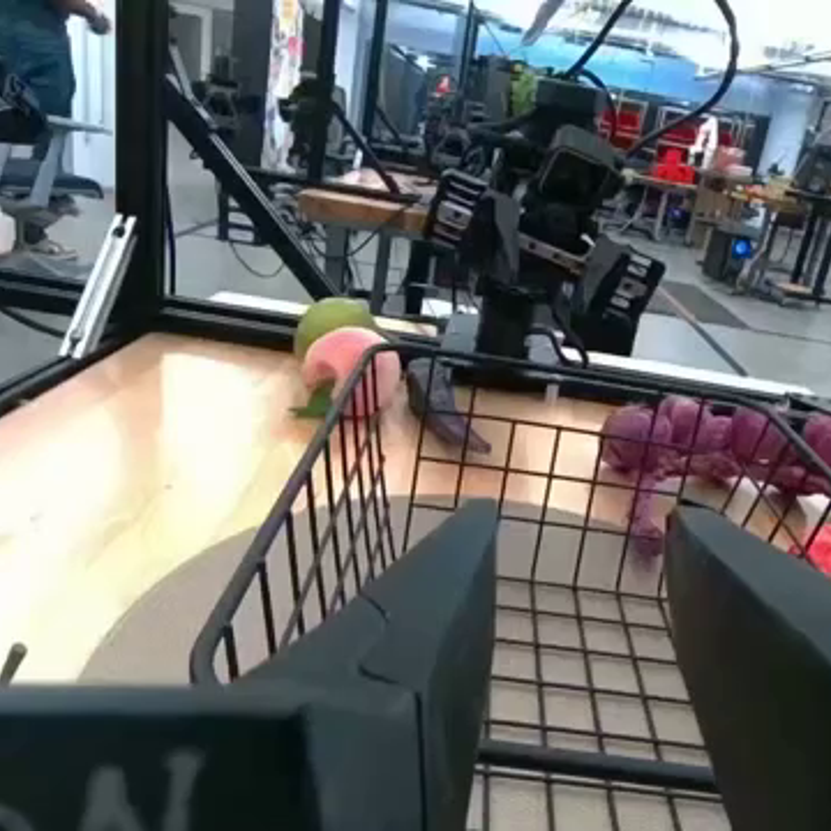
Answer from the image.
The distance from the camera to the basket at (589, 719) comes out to 35 cm.
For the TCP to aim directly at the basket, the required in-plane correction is 3 cm right and 20 cm down.
